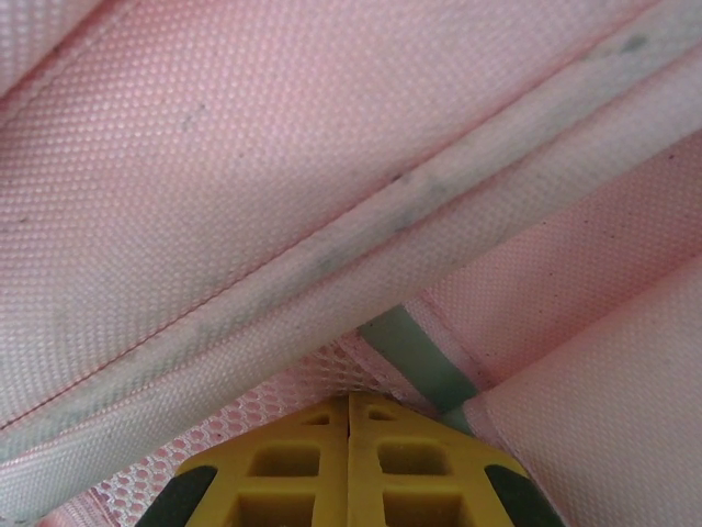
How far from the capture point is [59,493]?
0.247 ft

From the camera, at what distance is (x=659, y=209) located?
0.075m

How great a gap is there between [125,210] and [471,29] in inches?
2.14

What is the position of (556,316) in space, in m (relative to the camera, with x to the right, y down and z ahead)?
(0.040, 0.011, 0.082)

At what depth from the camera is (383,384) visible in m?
0.087

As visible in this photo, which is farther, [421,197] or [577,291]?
[577,291]

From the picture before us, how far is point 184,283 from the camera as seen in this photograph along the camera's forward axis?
6.6cm

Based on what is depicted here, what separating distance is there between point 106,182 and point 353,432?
2.17 inches

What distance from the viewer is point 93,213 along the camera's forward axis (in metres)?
0.063

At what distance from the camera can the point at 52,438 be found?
6.9 centimetres

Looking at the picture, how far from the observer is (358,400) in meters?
0.088

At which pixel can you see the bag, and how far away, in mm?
(219,164), 61 mm

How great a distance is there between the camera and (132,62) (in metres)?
0.061

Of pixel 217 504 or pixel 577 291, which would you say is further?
pixel 577 291

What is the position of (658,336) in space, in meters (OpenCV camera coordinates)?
(0.049, 0.012, 0.068)

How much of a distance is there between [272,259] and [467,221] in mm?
30

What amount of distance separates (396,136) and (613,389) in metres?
0.053
